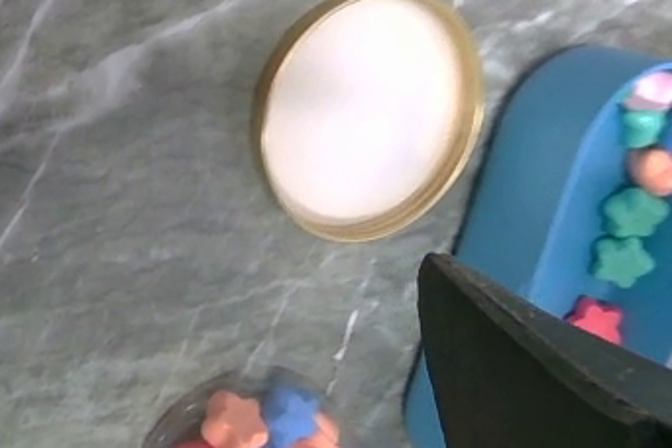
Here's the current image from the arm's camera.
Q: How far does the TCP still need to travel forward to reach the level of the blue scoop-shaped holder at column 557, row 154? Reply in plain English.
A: The forward offset of the blue scoop-shaped holder at column 557, row 154 from the gripper's fingertips along the tool axis is 89 millimeters.
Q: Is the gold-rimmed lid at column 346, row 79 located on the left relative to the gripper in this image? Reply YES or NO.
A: NO
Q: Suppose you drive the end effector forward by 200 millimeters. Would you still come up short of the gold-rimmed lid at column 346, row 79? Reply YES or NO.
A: NO
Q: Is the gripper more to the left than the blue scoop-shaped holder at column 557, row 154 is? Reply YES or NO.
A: YES
